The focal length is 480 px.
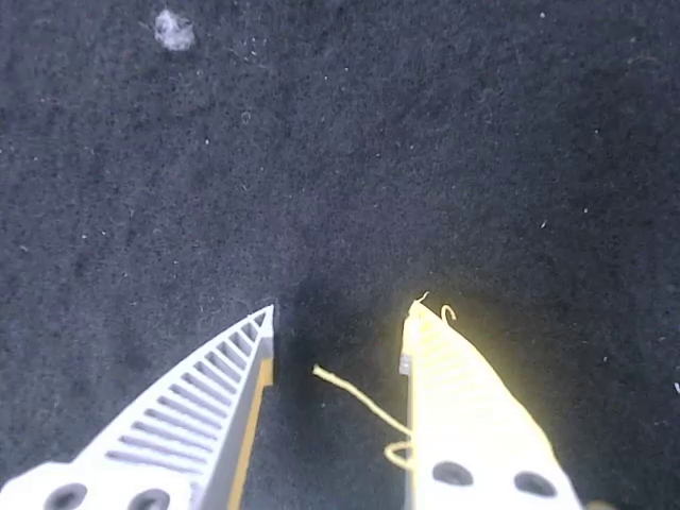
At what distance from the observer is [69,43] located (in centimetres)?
14.6

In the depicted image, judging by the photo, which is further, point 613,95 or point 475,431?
point 613,95

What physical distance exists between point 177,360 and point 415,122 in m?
0.10

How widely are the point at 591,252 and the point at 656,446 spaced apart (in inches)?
2.30

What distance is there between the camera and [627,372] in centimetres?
14.0

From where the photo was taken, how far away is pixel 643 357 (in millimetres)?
140

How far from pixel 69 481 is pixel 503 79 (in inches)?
5.63

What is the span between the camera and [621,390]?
0.14 meters

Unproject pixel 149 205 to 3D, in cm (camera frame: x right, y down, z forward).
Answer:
(-5.3, -1.3, 14.4)

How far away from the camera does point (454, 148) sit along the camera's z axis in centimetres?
14.4

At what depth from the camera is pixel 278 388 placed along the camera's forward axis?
0.14m

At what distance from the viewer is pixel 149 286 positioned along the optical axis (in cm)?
14.3

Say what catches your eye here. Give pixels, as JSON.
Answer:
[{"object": "loose yellow thread", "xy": [361, 398]}]

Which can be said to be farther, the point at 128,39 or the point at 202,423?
the point at 128,39

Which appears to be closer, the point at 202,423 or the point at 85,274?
the point at 202,423

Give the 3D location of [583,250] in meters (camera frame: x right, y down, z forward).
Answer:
(0.075, 0.001, 0.142)

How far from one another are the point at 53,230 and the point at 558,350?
0.15 meters

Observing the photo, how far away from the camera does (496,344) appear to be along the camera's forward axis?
0.14m
